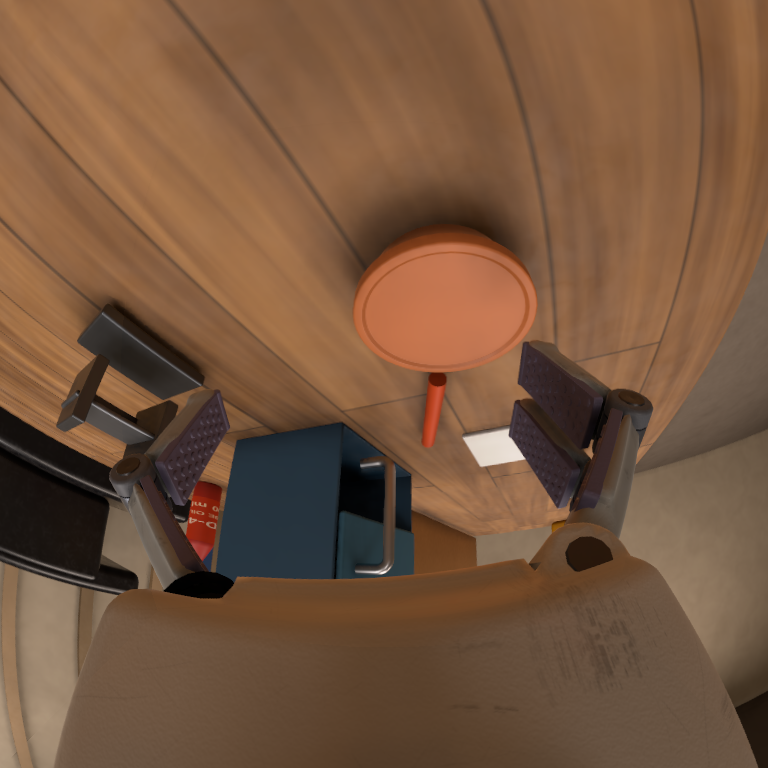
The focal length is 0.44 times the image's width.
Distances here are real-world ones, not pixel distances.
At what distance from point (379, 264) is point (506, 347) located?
0.322ft

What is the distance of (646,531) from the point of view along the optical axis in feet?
10.856

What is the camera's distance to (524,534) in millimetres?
4141

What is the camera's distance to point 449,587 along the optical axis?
0.127 ft

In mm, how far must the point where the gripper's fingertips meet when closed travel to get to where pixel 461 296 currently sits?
79

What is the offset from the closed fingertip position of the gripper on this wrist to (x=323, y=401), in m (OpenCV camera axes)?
(-0.056, 0.011, 0.206)

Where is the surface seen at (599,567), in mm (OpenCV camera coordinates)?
(30, 25, 35)

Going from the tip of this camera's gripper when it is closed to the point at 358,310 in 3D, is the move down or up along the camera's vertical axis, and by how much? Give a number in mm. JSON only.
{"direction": "up", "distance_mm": 46}

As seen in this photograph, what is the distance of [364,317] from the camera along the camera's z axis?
7.20 inches

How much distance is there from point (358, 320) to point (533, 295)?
96 millimetres

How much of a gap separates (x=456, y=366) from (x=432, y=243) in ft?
0.323

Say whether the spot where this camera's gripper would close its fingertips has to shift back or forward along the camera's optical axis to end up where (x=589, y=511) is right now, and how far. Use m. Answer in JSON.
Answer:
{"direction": "back", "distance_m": 0.080}

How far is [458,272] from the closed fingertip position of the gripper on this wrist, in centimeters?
7.7

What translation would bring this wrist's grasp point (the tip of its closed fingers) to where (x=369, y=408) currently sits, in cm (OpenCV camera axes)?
(-1.0, 1.9, 21.6)

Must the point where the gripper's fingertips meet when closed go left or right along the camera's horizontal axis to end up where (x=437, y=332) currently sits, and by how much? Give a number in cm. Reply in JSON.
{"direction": "right", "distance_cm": 3.7}

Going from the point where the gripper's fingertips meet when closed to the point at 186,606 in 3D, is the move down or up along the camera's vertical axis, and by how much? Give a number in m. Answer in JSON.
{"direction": "down", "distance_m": 0.022}

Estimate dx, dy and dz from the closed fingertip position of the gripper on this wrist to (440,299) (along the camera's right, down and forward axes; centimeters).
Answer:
(3.5, -5.1, 4.0)

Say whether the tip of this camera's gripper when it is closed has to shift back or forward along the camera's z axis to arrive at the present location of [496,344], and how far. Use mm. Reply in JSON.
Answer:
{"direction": "forward", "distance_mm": 70}

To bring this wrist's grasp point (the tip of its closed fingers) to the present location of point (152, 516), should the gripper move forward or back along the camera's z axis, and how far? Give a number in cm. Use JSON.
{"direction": "back", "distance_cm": 6.8}

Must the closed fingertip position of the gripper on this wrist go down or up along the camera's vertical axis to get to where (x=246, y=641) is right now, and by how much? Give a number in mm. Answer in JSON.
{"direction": "down", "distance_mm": 22}
